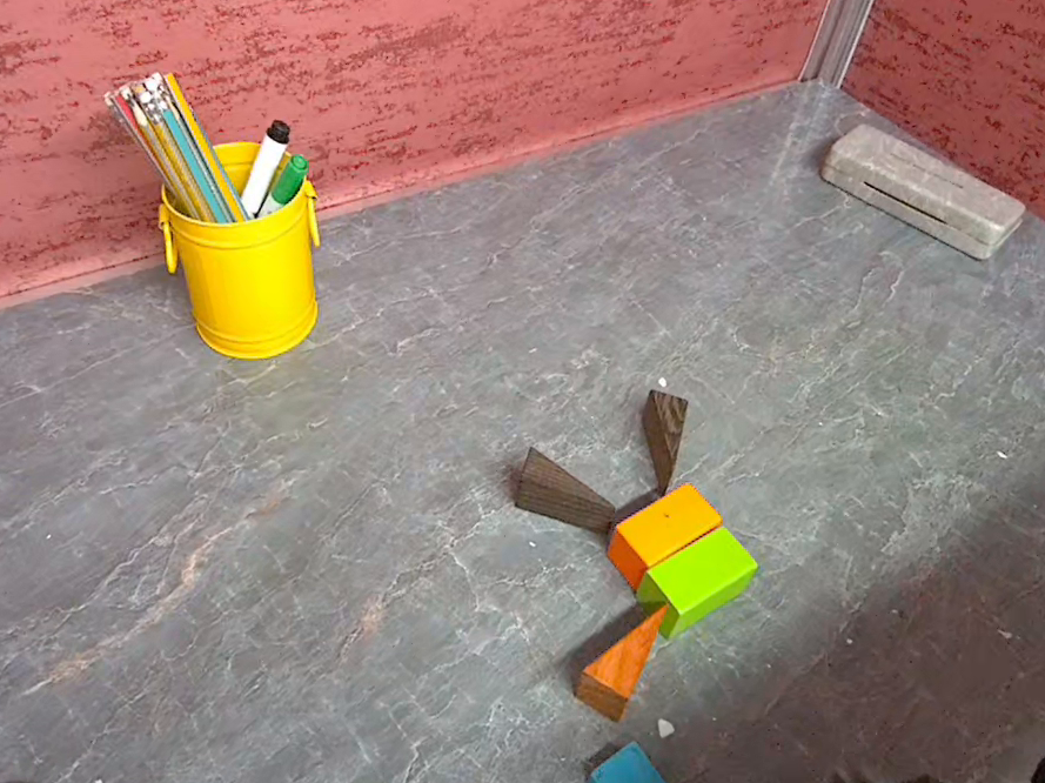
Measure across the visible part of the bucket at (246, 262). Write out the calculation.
Actual size ≈ 8.6 cm
Edges: (186, 279), (312, 266)
Apparent size = sqrt((312 - 186)^2 + (279 - 266)^2) = 127 px
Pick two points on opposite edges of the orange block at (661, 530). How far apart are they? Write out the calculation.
Actual size ≈ 6.7 cm
Edges: (615, 565), (704, 499)
Apparent size = sqrt((704 - 615)^2 + (565 - 499)^2) = 111 px
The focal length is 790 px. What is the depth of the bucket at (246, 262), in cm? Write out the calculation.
Distance from the camera = focal length * actual size / apparent size = 790 * 8.6 / 127 = 53.5 cm
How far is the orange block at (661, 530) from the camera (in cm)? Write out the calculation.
Distance from the camera = focal length * actual size / apparent size = 790 * 6.7 / 111 = 47.7 cm
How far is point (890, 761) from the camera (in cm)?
41.4
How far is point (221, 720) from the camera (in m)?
0.416
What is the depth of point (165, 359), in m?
0.585
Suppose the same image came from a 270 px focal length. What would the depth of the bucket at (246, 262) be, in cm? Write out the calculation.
Distance from the camera = focal length * actual size / apparent size = 270 * 8.6 / 127 = 18.3 cm
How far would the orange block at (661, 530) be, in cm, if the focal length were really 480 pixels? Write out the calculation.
Distance from the camera = focal length * actual size / apparent size = 480 * 6.7 / 111 = 29.0 cm
